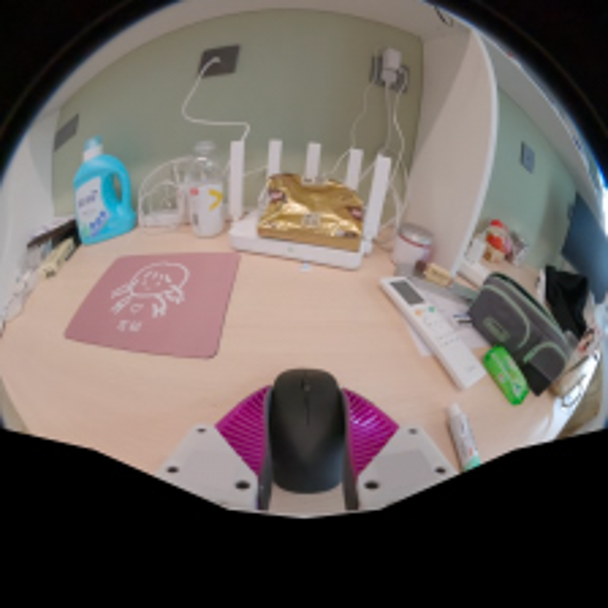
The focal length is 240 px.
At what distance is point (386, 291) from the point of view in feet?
1.047

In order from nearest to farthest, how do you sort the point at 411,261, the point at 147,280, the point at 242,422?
the point at 242,422
the point at 147,280
the point at 411,261

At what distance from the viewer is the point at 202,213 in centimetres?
37.4

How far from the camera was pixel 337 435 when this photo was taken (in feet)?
0.393

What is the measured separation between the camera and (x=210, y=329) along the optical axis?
0.249 m

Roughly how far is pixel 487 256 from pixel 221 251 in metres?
0.681

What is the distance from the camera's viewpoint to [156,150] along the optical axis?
388 mm

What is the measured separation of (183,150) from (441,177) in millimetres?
551

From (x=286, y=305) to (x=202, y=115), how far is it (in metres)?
0.466

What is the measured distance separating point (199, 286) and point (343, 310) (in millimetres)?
195

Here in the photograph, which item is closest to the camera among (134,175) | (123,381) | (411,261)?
(123,381)

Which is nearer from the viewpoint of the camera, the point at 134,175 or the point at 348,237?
the point at 348,237

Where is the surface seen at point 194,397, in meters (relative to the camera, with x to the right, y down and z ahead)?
(-0.100, 0.085, 0.186)

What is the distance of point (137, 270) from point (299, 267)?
0.903 ft

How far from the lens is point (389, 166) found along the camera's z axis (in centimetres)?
29.8

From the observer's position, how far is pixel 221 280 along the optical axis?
0.318 m

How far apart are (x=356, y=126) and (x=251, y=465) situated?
0.566 m

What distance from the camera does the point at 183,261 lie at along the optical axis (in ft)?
1.137

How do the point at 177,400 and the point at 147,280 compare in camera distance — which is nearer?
the point at 177,400

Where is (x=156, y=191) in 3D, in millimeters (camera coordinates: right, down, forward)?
(-370, -279, 456)

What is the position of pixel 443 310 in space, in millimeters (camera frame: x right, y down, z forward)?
(207, 11, 310)

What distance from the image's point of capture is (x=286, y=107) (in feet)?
1.203
